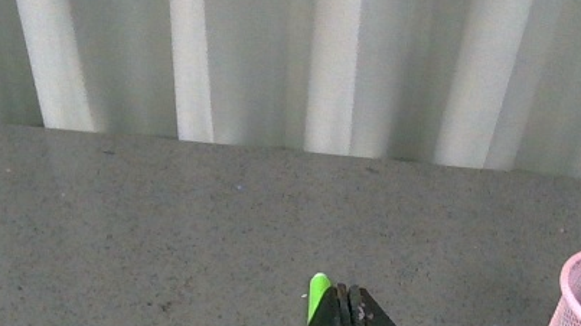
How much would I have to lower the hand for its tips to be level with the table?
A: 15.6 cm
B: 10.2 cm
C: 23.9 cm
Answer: C
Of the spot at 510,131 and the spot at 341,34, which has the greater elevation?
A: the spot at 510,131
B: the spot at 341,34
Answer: B
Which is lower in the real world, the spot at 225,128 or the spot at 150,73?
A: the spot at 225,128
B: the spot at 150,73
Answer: A
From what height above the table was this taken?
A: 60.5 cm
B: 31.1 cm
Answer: B
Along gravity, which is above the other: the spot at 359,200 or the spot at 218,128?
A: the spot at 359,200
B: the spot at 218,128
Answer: B
